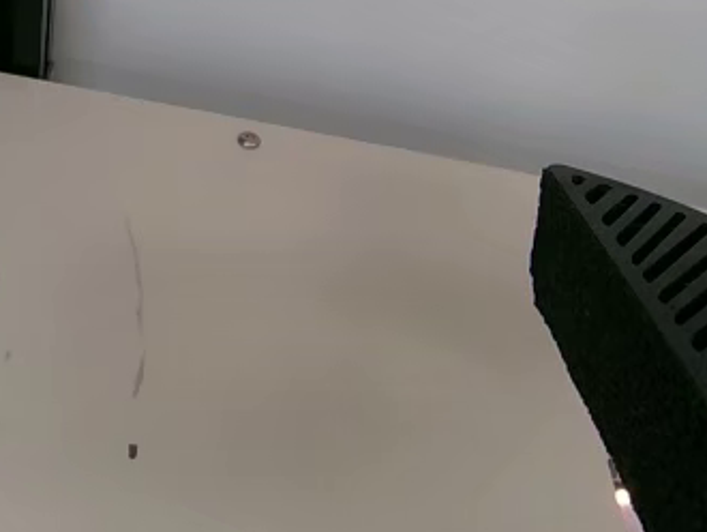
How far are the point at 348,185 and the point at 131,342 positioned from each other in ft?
0.562

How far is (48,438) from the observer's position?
35.2 centimetres

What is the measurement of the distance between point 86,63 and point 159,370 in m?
0.233

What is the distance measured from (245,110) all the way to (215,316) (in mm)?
191

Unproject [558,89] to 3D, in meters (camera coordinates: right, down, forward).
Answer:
(0.138, -0.120, 0.563)

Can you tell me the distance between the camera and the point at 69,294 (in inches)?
15.64

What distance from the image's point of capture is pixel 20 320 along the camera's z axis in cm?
38.1

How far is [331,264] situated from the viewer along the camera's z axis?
0.459 m

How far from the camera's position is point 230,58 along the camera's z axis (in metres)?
0.526

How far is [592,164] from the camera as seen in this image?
0.617 m

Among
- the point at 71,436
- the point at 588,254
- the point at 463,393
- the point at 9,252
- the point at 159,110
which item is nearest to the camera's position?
the point at 588,254

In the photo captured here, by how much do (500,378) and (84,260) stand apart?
0.725ft

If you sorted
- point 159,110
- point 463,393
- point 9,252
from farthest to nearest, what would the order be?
point 159,110 > point 463,393 > point 9,252

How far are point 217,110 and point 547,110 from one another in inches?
8.93

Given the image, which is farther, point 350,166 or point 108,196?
point 350,166

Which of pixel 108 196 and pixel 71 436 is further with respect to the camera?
pixel 108 196

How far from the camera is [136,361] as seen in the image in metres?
0.387

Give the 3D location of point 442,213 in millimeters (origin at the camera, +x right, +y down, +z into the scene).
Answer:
(54, -33, 513)

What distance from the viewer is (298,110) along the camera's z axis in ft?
1.836

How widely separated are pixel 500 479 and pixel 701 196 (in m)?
0.348

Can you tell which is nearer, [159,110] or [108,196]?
[108,196]

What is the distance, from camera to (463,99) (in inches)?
22.19

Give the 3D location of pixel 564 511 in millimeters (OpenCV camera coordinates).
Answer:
(99, 114, 411)
